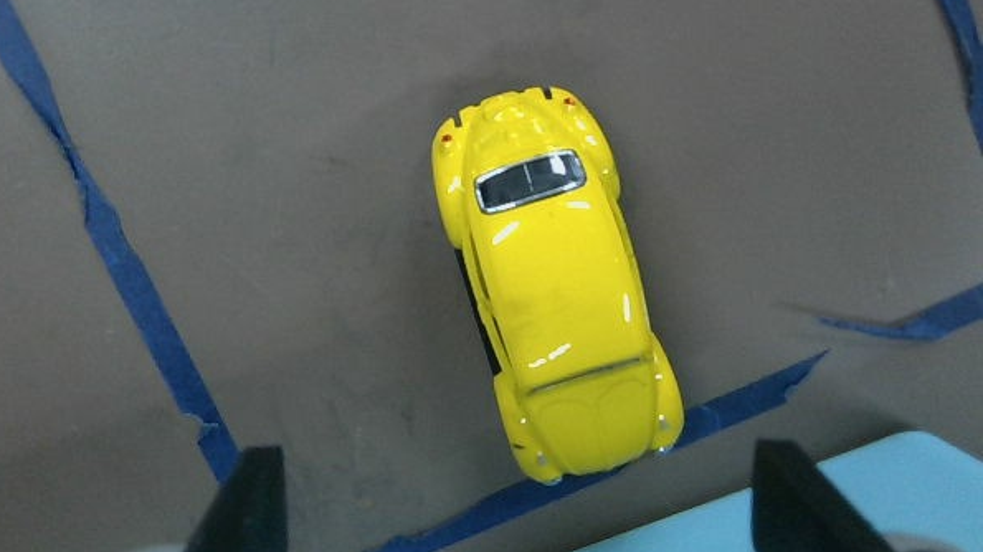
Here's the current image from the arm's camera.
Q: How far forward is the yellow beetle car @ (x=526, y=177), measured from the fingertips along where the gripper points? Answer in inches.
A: Approx. 1.1in.
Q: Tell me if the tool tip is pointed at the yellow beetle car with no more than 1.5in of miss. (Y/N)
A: N.
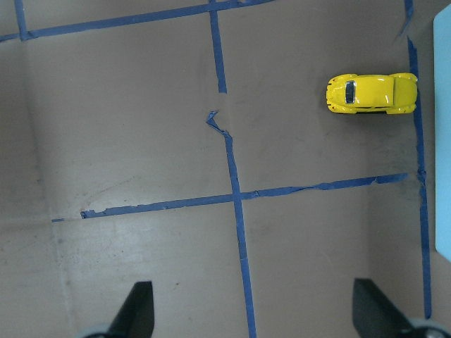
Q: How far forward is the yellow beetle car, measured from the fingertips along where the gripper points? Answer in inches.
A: Approx. 8.9in.
